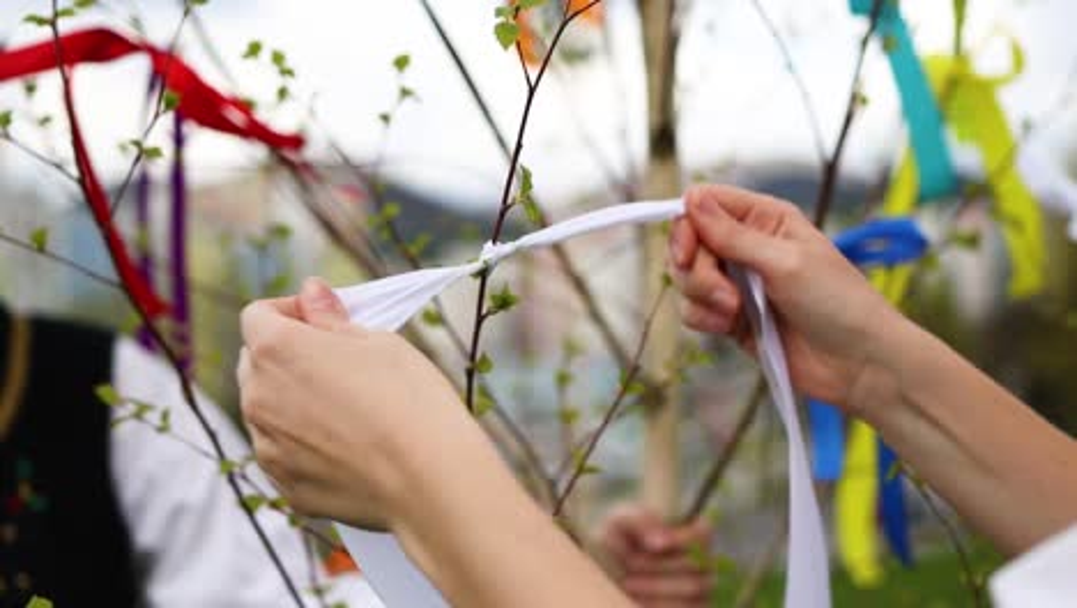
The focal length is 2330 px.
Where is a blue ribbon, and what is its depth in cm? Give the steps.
Pixel: (894, 505)
Opposite edges: (880, 441), (905, 565)
Size in the image = √((905 − 880)² + (565 − 441)²) = 126 px
Physical size ≈ 7.8 cm
Distance from the camera = focal length × physical size ÷ size in the image = 2330 × 7.8 ÷ 126 = 144.2 cm
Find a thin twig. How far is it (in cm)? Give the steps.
Pixel: (613, 408)
Opposite edges: (555, 517), (668, 289)
Size in the image = √((668 − 555)² + (517 − 289)²) = 254 px
Physical size ≈ 12.4 cm
Distance from the camera = focal length × physical size ÷ size in the image = 2330 × 12.4 ÷ 254 = 113.7 cm
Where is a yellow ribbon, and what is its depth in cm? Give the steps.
Pixel: (997, 162)
Opposite edges: (949, 56), (1027, 295)
Size in the image = √((1027 − 949)² + (295 − 56)²) = 251 px
Physical size ≈ 16.6 cm
Distance from the camera = focal length × physical size ÷ size in the image = 2330 × 16.6 ÷ 251 = 154.1 cm
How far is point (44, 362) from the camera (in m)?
1.585
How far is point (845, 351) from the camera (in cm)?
114.5
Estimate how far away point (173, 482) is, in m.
1.571
